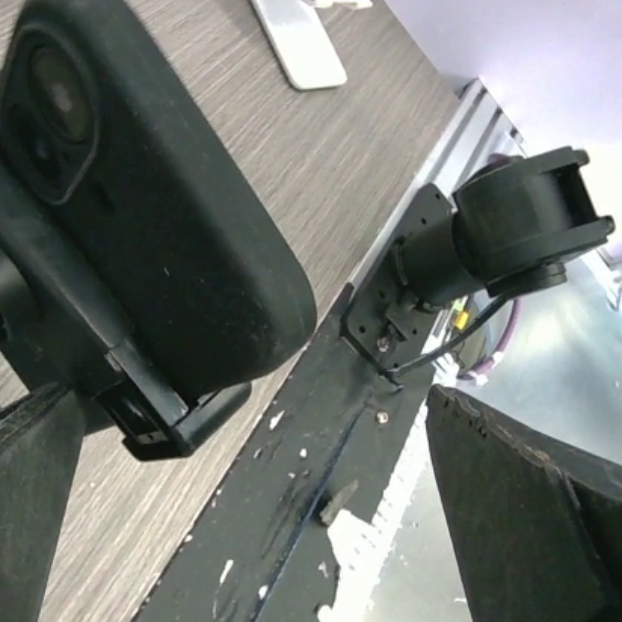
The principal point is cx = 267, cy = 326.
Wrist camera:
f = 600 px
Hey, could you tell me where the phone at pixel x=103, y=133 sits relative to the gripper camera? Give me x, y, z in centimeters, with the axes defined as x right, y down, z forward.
(-2.9, -3.4, 10.5)
